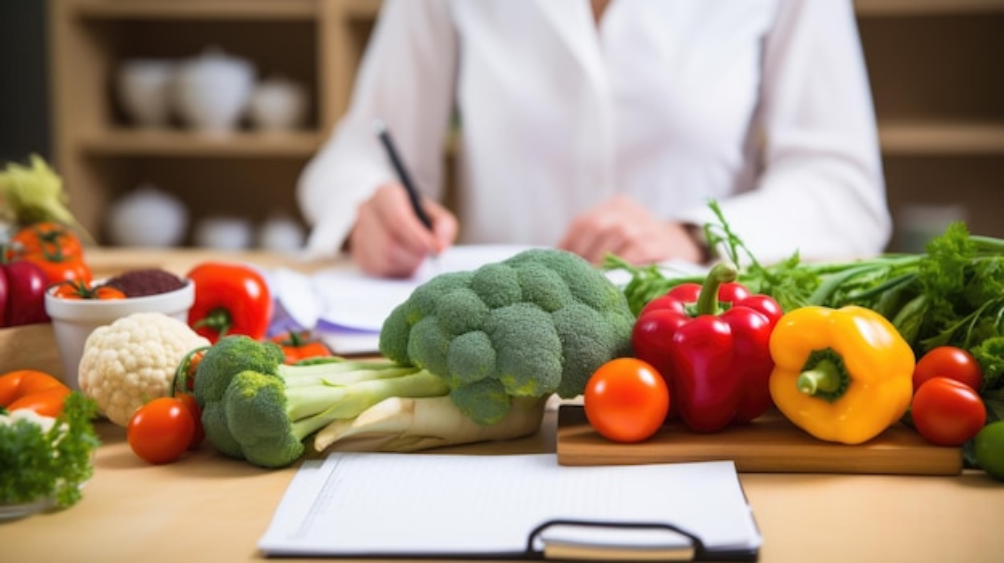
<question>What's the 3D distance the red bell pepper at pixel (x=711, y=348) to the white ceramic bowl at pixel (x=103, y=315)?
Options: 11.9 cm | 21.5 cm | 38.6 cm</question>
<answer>38.6 cm</answer>
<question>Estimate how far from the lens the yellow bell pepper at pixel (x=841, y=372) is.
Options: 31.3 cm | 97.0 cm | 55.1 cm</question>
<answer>97.0 cm</answer>
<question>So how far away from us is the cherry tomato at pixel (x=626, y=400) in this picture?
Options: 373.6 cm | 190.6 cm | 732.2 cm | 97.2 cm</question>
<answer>97.2 cm</answer>
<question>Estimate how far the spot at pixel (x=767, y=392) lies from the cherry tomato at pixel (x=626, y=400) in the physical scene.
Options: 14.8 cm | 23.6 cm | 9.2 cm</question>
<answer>9.2 cm</answer>
